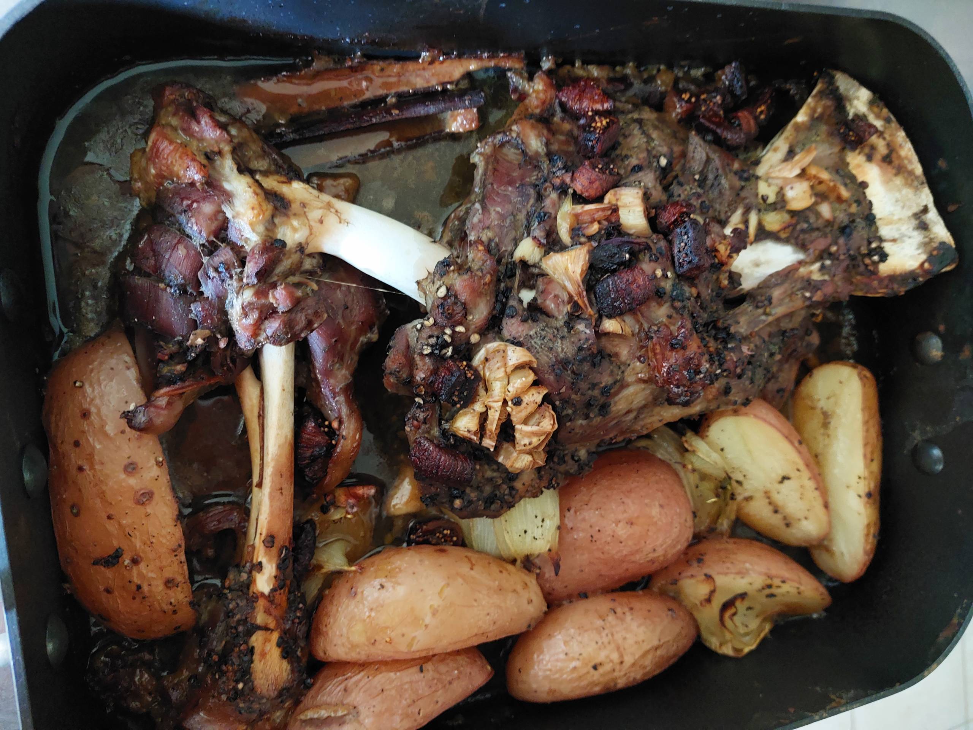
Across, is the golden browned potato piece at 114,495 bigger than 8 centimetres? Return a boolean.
False
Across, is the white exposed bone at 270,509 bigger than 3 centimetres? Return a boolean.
False
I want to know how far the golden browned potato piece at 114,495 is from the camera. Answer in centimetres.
The depth is 29.1 centimetres.
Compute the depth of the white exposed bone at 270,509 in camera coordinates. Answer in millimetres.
302 millimetres or so.
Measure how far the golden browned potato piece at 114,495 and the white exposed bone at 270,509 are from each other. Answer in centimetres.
5.3 centimetres or so.
